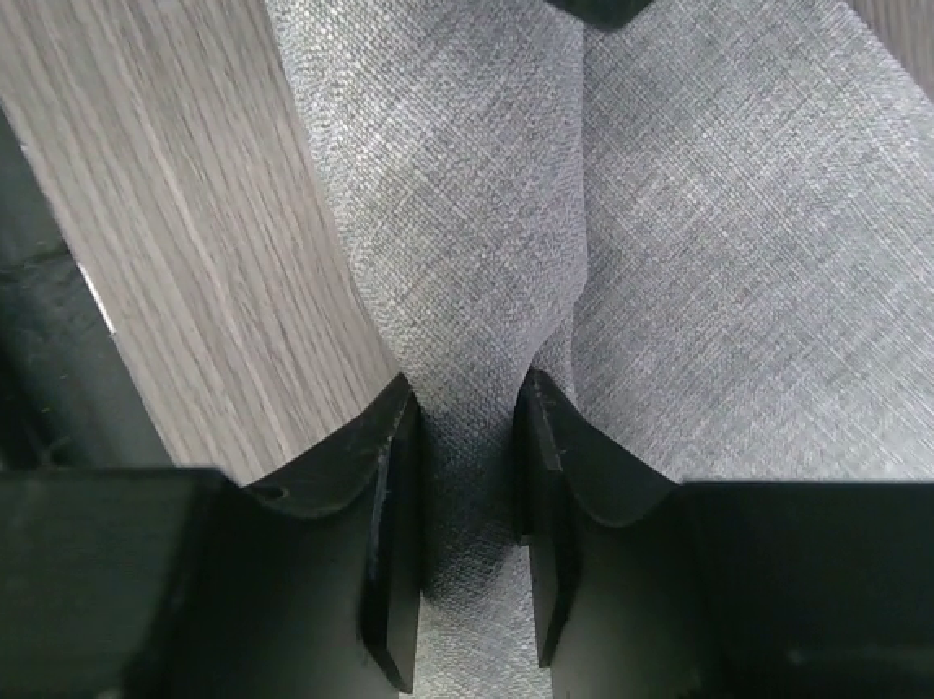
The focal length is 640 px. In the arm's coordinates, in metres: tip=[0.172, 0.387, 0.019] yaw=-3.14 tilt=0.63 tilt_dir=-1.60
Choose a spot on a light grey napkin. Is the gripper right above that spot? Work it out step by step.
Light grey napkin: at (708, 210)
Where the gripper would land: (477, 385)
Gap right in the image ≈ 0.052 m
Gap up in the image ≈ 0.041 m
Image right, in the arm's axes = (cos(yaw), sin(yaw)) = (cos(-3.14), sin(-3.14)) = (-1.000, -0.002)
Image up, in the arm's axes = (-sin(yaw), cos(yaw)) = (0.002, -1.000)
Move = gap right × image right + gap up × image up = 0.052 × (-1.000, -0.002) + 0.041 × (0.002, -1.000) = (-0.052, -0.041) m
Goal = tip + move = (0.172, 0.387) + (-0.052, -0.041) = (0.120, 0.346) m
Distance to move = √((-0.052)² + (-0.041)²) = 0.066 m
Lined up (within 0.02 m)? 0.066 ≥ 0.02, so no
